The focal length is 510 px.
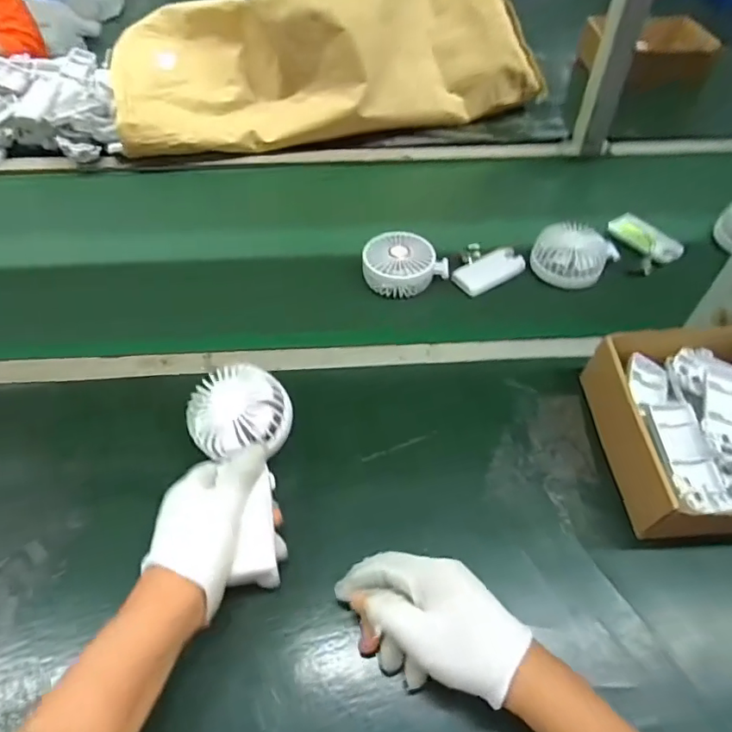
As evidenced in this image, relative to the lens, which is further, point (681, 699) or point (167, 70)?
point (167, 70)

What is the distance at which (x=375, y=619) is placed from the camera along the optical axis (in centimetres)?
35.0

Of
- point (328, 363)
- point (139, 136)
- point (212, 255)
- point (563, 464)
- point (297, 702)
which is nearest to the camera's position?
point (297, 702)

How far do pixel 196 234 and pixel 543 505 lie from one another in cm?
54.0

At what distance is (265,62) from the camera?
80.8 centimetres

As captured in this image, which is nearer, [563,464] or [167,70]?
[563,464]

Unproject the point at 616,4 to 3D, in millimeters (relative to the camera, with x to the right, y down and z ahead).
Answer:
(329, -473, 672)

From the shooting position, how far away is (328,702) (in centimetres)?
36.9

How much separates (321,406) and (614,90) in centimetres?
62.8

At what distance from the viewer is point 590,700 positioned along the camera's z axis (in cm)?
31.5

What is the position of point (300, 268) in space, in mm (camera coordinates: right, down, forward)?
(-88, -131, 685)

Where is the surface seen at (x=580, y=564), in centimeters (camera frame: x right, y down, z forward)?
(17.7, 16.3, 41.5)

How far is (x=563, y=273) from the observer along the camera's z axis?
61.5 centimetres

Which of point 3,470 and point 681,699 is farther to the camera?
point 3,470

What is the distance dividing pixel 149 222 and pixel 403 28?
1.655 ft

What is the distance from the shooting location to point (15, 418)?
530 mm

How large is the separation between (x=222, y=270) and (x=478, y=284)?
0.34 m

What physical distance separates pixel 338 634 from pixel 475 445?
202 millimetres

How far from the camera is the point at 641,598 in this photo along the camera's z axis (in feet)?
1.34

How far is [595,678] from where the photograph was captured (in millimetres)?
382

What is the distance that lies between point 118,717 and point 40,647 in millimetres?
133

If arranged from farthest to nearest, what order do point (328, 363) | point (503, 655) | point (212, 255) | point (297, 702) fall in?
point (212, 255) > point (328, 363) > point (297, 702) > point (503, 655)

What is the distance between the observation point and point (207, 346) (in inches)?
27.68
